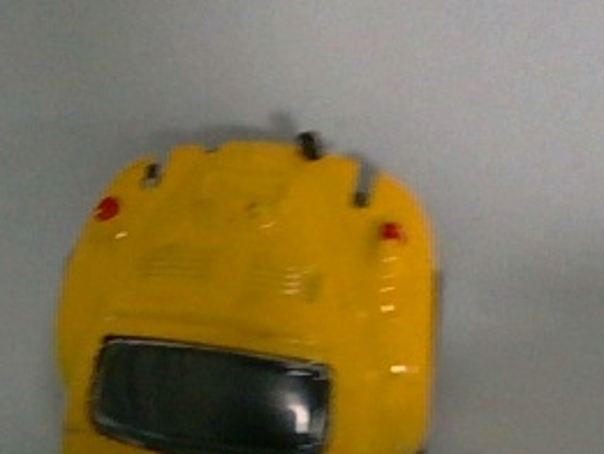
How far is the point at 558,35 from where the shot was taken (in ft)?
0.364

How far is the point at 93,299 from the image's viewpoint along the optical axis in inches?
4.00

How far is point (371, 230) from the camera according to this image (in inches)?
4.01

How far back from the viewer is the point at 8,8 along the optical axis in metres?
0.122

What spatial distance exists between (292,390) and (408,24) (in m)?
0.046

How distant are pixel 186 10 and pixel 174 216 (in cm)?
2.9

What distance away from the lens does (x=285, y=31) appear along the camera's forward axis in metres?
0.116

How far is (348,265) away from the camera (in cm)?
9.9

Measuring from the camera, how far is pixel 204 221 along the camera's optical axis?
0.101 m

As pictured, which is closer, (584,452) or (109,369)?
(109,369)

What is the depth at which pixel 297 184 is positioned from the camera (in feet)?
0.337

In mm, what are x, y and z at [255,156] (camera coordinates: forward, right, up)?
(107, -5, 8)

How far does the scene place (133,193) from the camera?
0.107 metres

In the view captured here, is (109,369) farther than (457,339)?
No

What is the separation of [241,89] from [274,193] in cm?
2.2

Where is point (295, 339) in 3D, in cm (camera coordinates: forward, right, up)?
(9.4, -0.1, -1.1)

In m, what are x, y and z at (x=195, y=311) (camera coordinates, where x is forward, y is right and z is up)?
(0.096, -0.011, -0.009)

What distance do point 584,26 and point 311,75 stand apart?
3.0cm

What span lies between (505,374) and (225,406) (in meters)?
0.046

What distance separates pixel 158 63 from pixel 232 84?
0.034 ft
